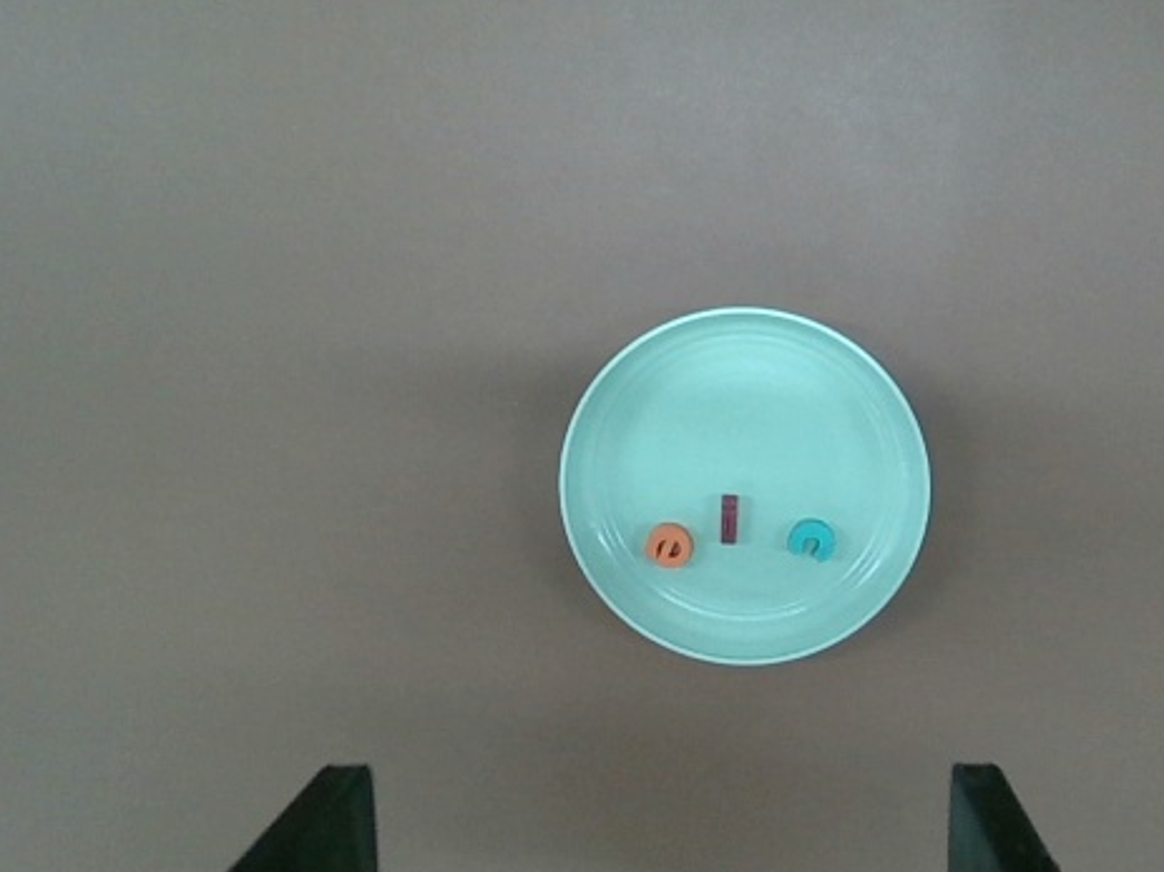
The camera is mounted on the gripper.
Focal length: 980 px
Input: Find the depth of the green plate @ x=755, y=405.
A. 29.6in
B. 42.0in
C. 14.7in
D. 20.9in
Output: D
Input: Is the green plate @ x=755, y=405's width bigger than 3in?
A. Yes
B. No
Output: A
